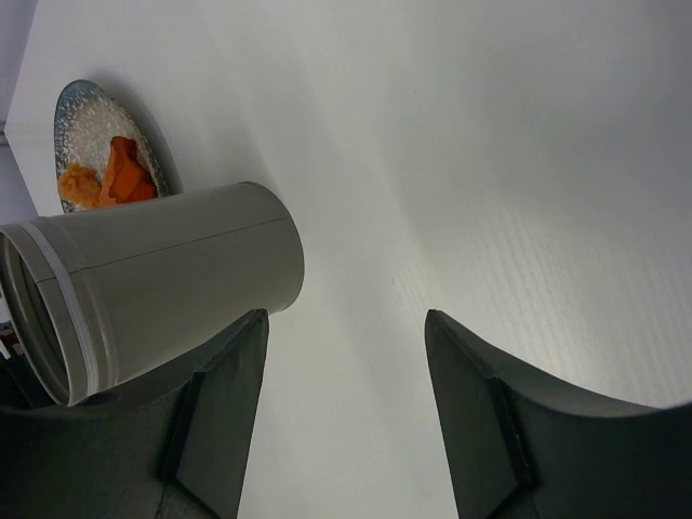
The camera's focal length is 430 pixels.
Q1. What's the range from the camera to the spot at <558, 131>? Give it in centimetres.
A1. 17.7 centimetres

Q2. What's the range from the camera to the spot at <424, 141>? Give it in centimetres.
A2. 21.7 centimetres

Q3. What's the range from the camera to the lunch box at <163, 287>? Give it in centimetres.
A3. 23.0 centimetres

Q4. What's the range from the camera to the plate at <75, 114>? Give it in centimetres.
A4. 46.0 centimetres

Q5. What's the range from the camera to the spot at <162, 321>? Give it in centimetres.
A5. 23.0 centimetres

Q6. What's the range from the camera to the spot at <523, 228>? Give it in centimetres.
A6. 19.8 centimetres

